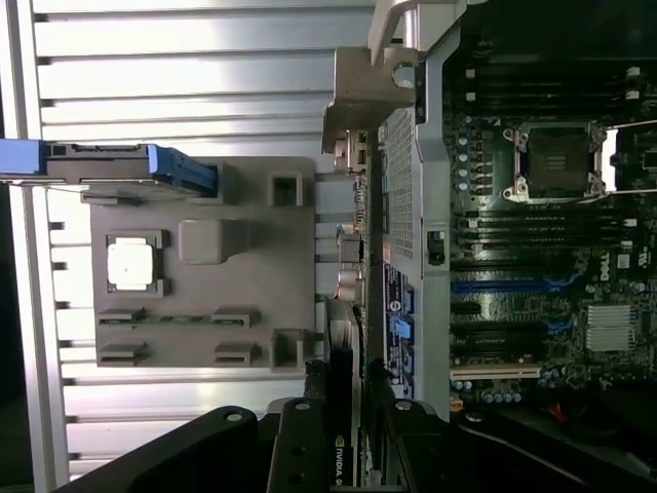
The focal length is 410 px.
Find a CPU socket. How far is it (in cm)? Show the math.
Position in the image: (557, 156)
Endpoints: (514, 163), (601, 163)
Apparent size = 601 - 514 = 87 px
Real size ≈ 8.1 cm
Depth = focal length · real size / apparent size = 410 · 8.1 / 87 = 38.2 cm
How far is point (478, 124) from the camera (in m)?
0.375
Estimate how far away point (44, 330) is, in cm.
40.8
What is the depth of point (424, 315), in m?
0.236
